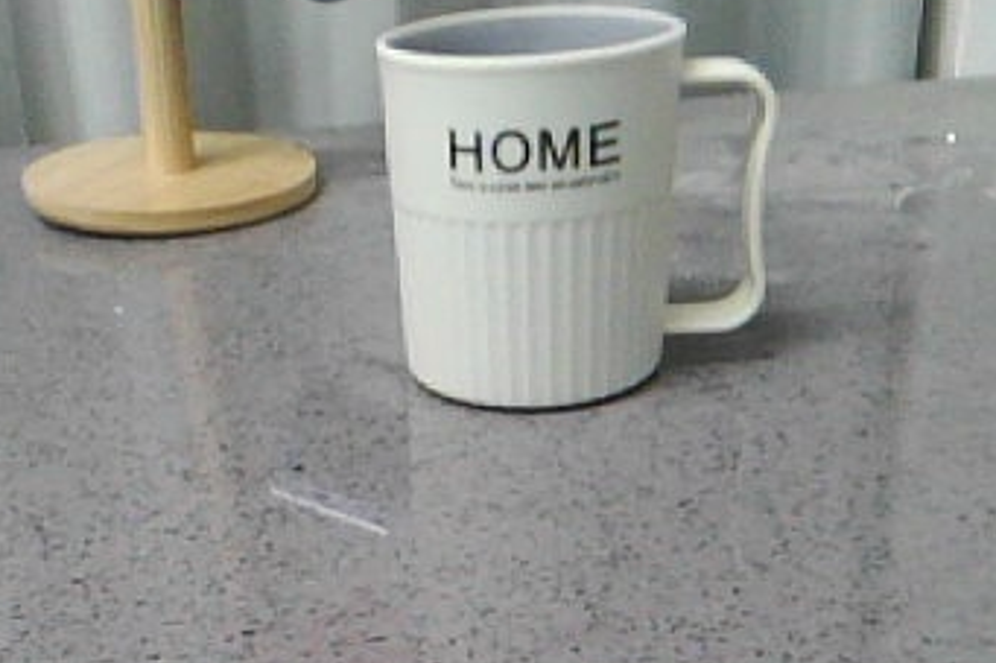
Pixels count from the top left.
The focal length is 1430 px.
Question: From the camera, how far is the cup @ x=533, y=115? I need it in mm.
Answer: 363 mm.

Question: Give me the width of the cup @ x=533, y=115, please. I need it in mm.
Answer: 104 mm.

